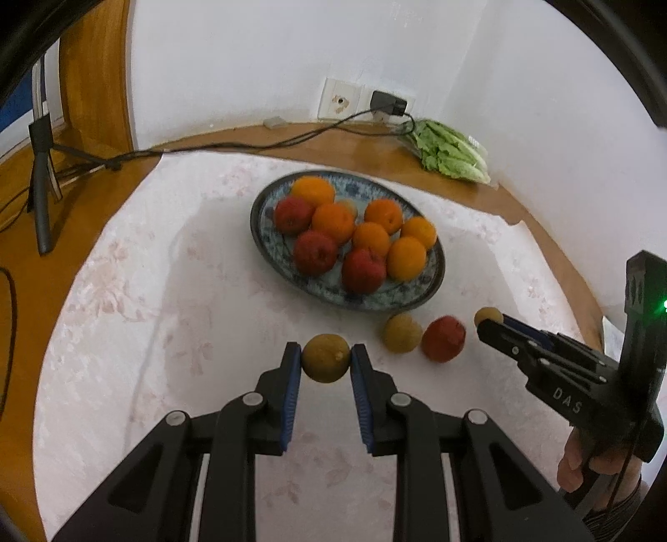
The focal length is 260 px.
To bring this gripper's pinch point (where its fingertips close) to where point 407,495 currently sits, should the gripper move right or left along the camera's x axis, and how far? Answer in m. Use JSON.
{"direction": "right", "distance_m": 0.020}

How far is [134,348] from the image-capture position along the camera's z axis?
0.128 m

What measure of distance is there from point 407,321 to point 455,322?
0.036 metres

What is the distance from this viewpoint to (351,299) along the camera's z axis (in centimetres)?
17.8

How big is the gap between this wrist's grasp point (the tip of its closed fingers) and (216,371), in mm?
66

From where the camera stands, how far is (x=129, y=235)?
0.575 feet

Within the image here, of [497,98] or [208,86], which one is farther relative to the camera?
[497,98]

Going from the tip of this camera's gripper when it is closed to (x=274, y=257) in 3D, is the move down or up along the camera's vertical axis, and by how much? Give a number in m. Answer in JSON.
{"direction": "up", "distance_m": 0.054}

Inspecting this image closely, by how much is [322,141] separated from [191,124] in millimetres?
212

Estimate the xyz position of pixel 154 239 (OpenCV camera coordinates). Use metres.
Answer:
(-0.142, -0.039, 0.180)

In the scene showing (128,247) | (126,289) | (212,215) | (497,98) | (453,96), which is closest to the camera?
(126,289)

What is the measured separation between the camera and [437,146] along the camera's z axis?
396 mm

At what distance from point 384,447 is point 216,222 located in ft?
0.680

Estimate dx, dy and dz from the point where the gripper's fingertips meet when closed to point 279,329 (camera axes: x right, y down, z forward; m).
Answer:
(-0.028, -0.006, 0.032)

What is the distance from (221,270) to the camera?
0.178m

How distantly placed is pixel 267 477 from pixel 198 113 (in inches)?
17.35

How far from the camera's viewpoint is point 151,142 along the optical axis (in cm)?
27.8

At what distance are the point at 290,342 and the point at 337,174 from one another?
8.33 inches

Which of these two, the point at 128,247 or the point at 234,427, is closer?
the point at 234,427

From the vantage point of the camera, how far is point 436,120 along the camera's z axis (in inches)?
22.77

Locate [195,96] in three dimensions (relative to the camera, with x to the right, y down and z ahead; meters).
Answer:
(-0.188, -0.279, 0.266)

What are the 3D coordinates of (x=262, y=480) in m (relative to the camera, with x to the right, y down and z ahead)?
(-0.033, 0.105, 0.106)

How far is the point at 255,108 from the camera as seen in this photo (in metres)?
0.341

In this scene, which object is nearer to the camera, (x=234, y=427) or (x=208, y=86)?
(x=234, y=427)

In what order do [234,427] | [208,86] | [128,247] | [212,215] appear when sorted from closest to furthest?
[234,427] → [128,247] → [212,215] → [208,86]

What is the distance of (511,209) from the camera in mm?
432

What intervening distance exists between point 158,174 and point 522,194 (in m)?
0.755
